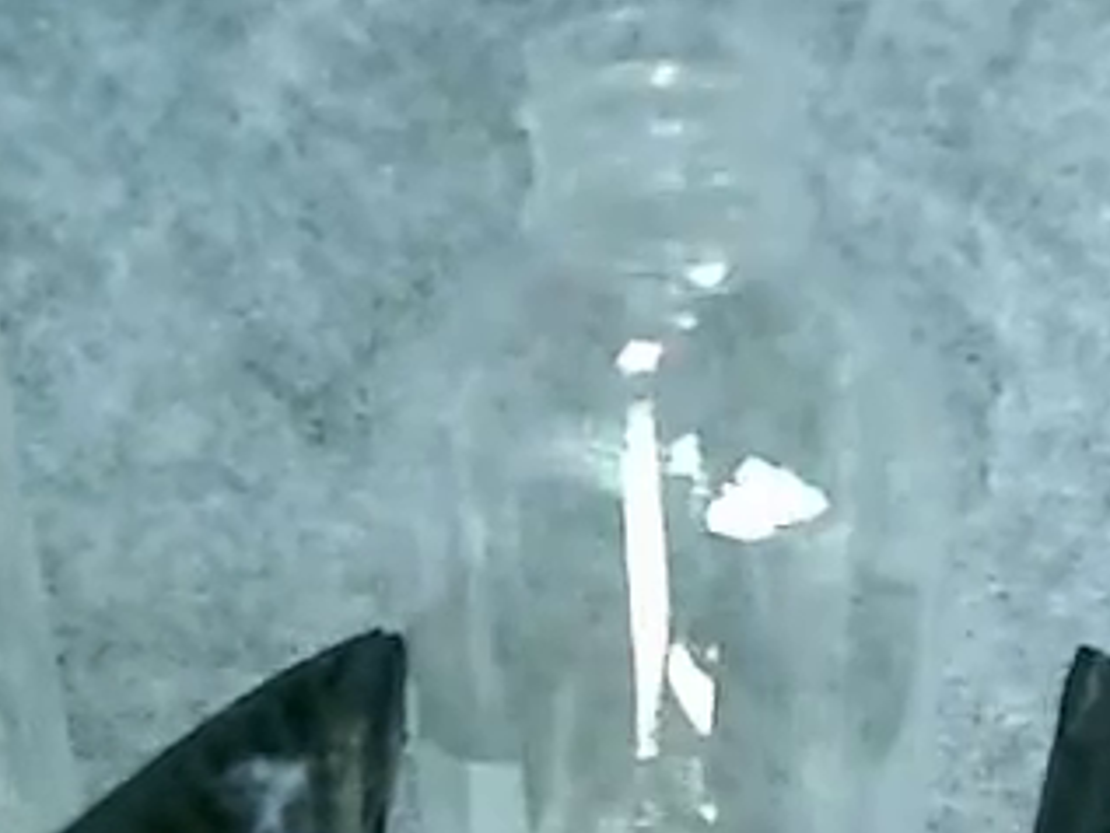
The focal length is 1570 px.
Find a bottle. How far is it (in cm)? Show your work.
Position in the image: (691, 526)
Edges: (418, 621), (926, 621)
Span in pixels = 926 - 418 = 508 px
Physical span ~ 4.7 cm
Distance from the camera = focal length * physical span / span in pixels = 1570 * 4.7 / 508 = 14.5 cm
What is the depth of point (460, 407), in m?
0.140
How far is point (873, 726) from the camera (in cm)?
14.7
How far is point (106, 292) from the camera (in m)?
0.139
